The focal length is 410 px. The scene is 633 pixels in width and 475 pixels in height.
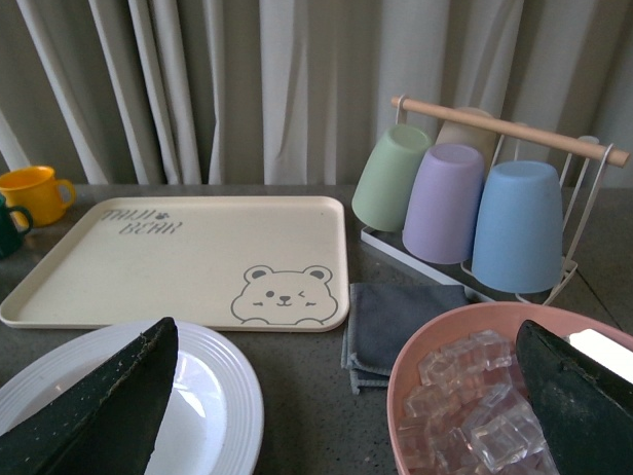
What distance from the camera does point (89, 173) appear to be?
70.2 cm

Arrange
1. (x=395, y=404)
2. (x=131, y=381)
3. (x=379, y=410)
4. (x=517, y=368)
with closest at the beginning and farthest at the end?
(x=131, y=381) → (x=395, y=404) → (x=517, y=368) → (x=379, y=410)

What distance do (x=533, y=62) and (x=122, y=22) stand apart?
1.878 feet

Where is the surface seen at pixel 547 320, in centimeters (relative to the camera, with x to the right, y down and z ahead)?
(16.9, 6.1, 29.9)

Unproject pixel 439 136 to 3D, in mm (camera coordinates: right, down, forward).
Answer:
(148, -122, 494)

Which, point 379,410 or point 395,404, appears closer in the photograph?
point 395,404

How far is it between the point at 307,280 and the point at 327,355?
4.33 inches

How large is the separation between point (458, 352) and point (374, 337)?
0.11 m

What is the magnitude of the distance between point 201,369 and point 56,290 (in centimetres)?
24.4

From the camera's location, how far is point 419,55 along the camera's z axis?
54.2cm

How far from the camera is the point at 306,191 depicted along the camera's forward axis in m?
0.67

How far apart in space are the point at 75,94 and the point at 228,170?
0.26 m

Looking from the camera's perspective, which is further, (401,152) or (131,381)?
(401,152)

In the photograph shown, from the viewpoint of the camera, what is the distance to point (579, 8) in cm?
51.4

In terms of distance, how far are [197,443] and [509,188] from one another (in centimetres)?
32.4

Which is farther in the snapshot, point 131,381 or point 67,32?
point 67,32

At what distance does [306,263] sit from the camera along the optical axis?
19.84 inches

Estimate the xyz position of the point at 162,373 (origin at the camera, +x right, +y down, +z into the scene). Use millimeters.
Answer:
(-34, 30, 90)

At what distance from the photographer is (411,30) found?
1.732ft

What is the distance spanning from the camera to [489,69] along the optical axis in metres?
0.56

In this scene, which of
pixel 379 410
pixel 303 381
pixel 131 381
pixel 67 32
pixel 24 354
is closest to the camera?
pixel 131 381

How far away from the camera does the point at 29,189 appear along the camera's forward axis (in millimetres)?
558

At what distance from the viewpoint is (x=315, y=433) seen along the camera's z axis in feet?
1.06
